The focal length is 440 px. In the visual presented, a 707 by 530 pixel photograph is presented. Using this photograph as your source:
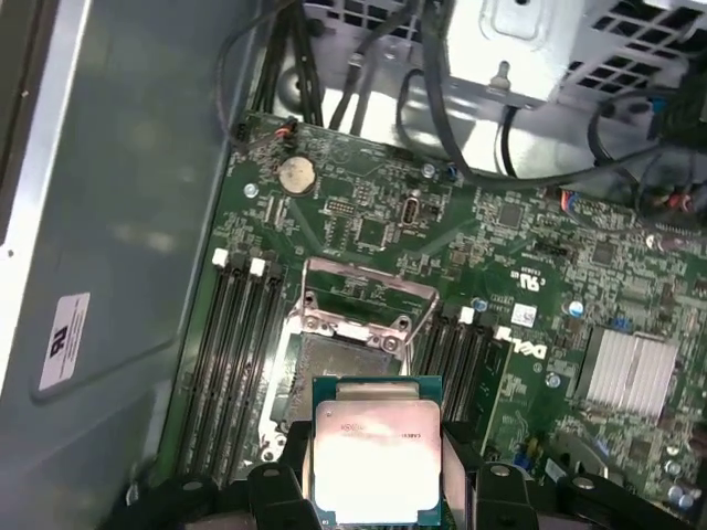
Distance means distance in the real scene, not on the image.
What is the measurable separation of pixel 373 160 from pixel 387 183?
0.050 ft

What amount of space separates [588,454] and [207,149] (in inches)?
9.32

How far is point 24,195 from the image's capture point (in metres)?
0.10

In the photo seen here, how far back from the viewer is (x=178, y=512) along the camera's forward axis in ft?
0.31

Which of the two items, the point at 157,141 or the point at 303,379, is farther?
the point at 303,379

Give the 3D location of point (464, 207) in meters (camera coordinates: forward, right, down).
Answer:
(0.252, 0.065, -0.037)

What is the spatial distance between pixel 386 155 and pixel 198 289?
0.13 m

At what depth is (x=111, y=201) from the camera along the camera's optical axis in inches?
5.81

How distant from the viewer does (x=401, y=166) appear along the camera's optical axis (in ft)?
0.82

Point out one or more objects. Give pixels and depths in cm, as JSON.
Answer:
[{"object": "socket", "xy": [351, 358], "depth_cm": 24.9}]

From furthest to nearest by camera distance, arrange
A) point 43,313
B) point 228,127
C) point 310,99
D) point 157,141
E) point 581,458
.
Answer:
point 310,99
point 228,127
point 581,458
point 157,141
point 43,313

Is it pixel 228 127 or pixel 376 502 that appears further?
pixel 228 127

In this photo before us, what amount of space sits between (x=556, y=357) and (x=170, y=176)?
0.23 meters

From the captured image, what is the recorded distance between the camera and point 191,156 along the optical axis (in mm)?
205

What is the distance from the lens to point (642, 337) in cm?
25.1

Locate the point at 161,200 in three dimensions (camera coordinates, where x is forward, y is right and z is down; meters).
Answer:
(0.186, -0.081, -0.030)

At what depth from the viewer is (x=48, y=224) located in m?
0.11

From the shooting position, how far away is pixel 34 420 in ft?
0.45
